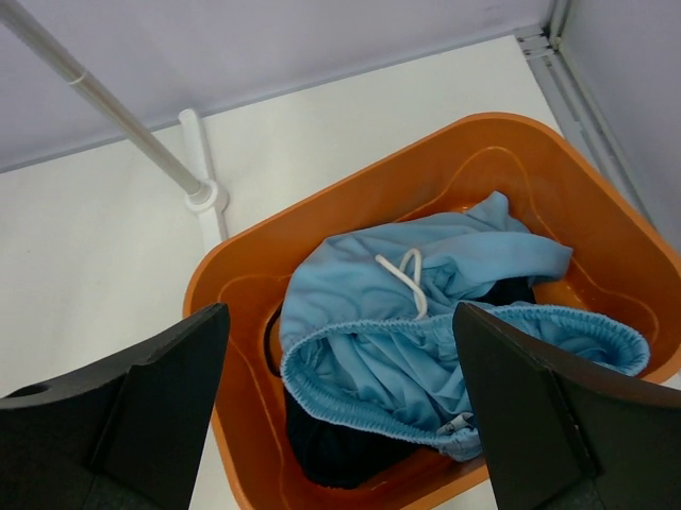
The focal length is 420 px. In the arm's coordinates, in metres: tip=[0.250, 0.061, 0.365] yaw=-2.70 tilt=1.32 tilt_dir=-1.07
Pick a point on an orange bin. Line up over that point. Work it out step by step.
Orange bin: pixel (623, 276)
Where the gripper would land: (402, 397)
Offset right in the image ≈ 0.203 m
Offset up in the image ≈ 0.097 m
Image right, in the arm's axes = (cos(yaw), sin(yaw)) = (cos(-2.70), sin(-2.70)) = (-0.904, -0.427)
Image up, in the arm's axes = (-sin(yaw), cos(yaw)) = (0.427, -0.904)
Move = offset right × image right + offset up × image up = 0.203 × (-0.904, -0.427) + 0.097 × (0.427, -0.904) = (-0.142, -0.174) m
Goal = tip + move = (0.250, 0.061) + (-0.142, -0.174) = (0.108, -0.113) m
Length of the move = √((-0.142)² + (-0.174)²) = 0.225 m
Already lined up (within 0.02 m)? 0.225 ≥ 0.02, so no
